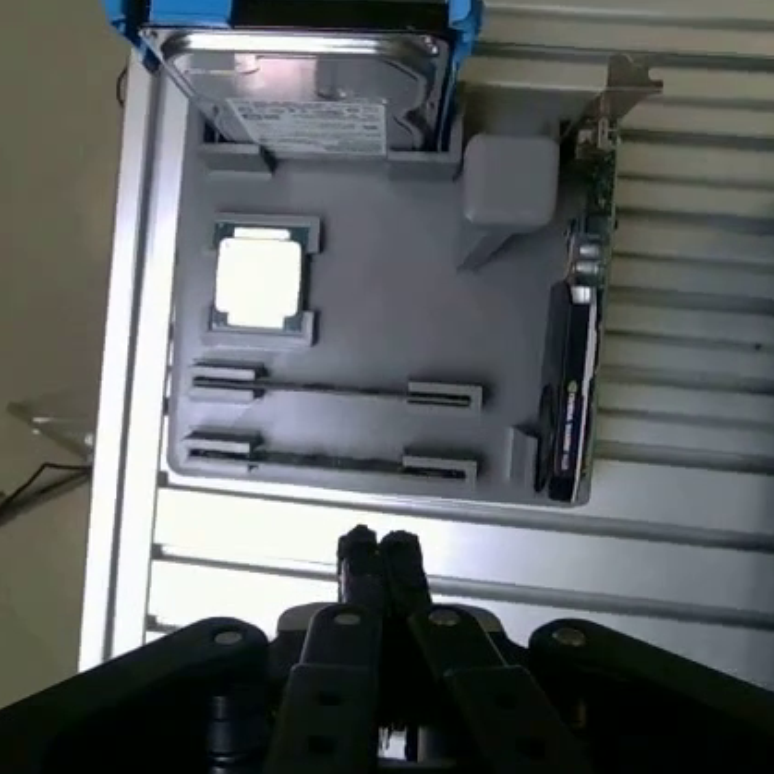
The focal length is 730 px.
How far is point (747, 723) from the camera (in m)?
0.082
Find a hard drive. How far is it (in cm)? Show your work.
Pixel: (296, 65)
Edge pixels: (143, 55), (460, 64)
Size in the image = √((460 − 143)² + (64 − 55)²) = 317 px
Actual size ≈ 11.0 cm
Depth = focal length × actual size / size in the image = 730 × 11.0 / 317 = 25.3 cm
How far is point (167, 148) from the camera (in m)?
0.389
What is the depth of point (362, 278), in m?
0.369
